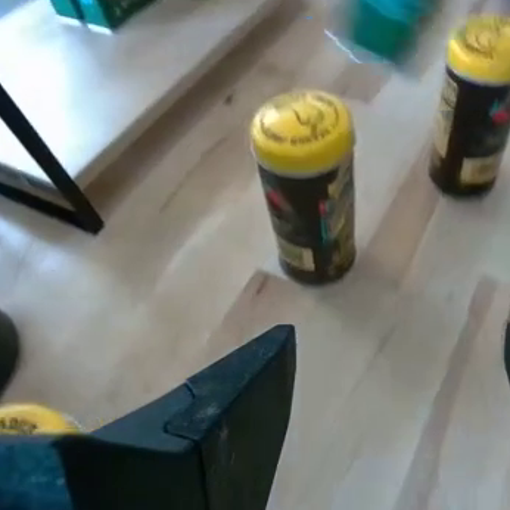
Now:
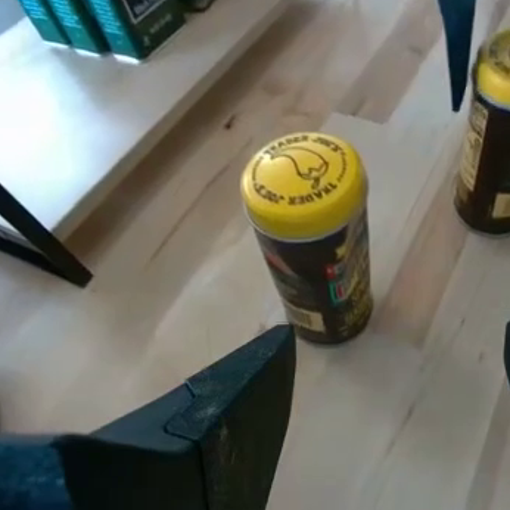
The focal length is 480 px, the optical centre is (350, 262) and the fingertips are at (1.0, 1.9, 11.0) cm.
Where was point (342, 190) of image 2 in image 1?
[335, 134]
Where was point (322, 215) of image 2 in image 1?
[317, 154]
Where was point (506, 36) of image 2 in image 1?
[473, 22]
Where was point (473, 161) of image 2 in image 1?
[445, 129]
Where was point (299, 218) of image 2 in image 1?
[299, 156]
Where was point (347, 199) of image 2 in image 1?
[339, 142]
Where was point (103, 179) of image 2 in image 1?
[115, 140]
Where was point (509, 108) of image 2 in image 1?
[474, 81]
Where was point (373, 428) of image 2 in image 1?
[353, 355]
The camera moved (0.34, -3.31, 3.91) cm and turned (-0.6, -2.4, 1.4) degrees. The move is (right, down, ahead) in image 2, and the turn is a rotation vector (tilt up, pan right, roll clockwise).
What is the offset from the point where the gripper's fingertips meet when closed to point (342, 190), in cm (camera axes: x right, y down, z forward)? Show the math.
Same point in image 1: (335, 134)
Lens distortion: small
Without the rotation = (335, 134) rotated by (0.6, 2.4, -1.4) degrees = (352, 129)
Parallax in y = 129 - 190 = -61 px
Pixels from centre = 129 - 262 = -133 px
Depth = (focal length × move down - pixels from centre × move ahead) / parallax = (480 × (-3.31) - (-133) × 3.91) / (-61) = (-1588.8 - (-520.03)) / (-61) = -1068.77 / (-61) = 17.5 cm
Right of the camera = (x - centre x) × depth / focal length = (342 - 350) × 17.5 / 480 = -0.3 cm
Down from the camera = (y - centre y) × depth / focal length = (190 - 262) × 17.5 / 480 = -2.6 cm
Offset = (right, down, depth) - fingertips = (-0.3, -2.6, 17.5) - (1.0, 1.9, 11.0) = (-1.3, -4.5, 6.5) cm
Would the fingertips close on that exact spot? no
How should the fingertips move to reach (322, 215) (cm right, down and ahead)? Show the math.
Same point in image 1: (317, 154)
Lens distortion: small
Without the rotation = (317, 154) rotated by (0.6, 2.4, -1.4) degrees = (334, 150)
Parallax in y = 150 - 215 = -65 px
Pixels from centre = 150 - 262 = -112 px
Depth = (focal length × move down - pixels from centre × move ahead) / parallax = (480 × (-3.31) - (-112) × 3.91) / (-65) = (-1588.8 - (-437.92)) / (-65) = -1150.88 / (-65) = 17.7 cm
Right of the camera = (x - centre x) × depth / focal length = (322 - 350) × 17.7 / 480 = -1.0 cm
Down from the camera = (y - centre y) × depth / focal length = (215 - 262) × 17.7 / 480 = -1.7 cm
Offset = (right, down, depth) - fingertips = (-1.0, -1.7, 17.7) - (1.0, 1.9, 11.0) = (-2.0, -3.6, 6.7) cm
Would the fingertips close on that exact spot? no
